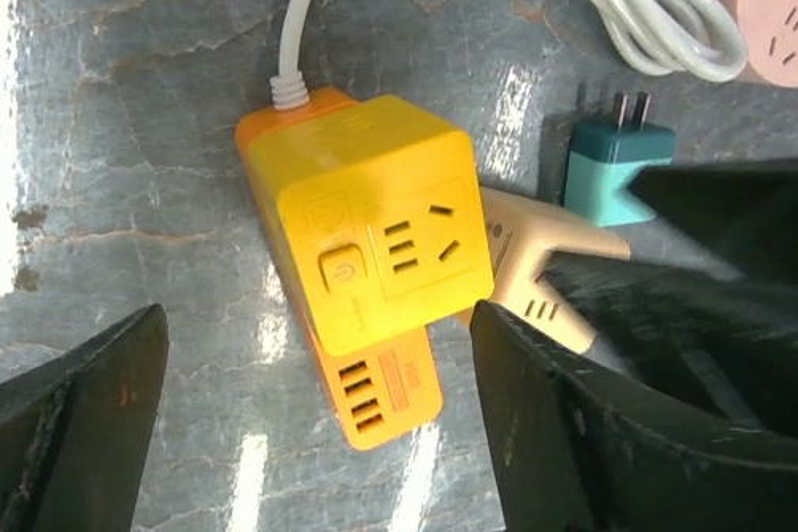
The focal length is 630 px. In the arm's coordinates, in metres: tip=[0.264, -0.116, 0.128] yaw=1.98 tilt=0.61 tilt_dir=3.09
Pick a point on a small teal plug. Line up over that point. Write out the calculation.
Small teal plug: pixel (611, 151)
Where the gripper would land: (282, 265)
Error right in the image ≈ 0.165 m
Error up in the image ≈ 0.013 m
Image right, in the arm's axes = (cos(yaw), sin(yaw)) = (cos(1.98), sin(1.98)) = (-0.398, 0.917)
Image up, in the arm's axes = (-sin(yaw), cos(yaw)) = (-0.917, -0.398)
Move = error right × image right + error up × image up = 0.165 × (-0.398, 0.917) + 0.013 × (-0.917, -0.398) = (-0.078, 0.146) m
Goal = tip + move = (0.264, -0.116) + (-0.078, 0.146) = (0.186, 0.030) m
Length of the move = √((-0.078)² + 0.146²) = 0.166 m
Already lined up (within 0.02 m)? 0.166 ≥ 0.02, so no
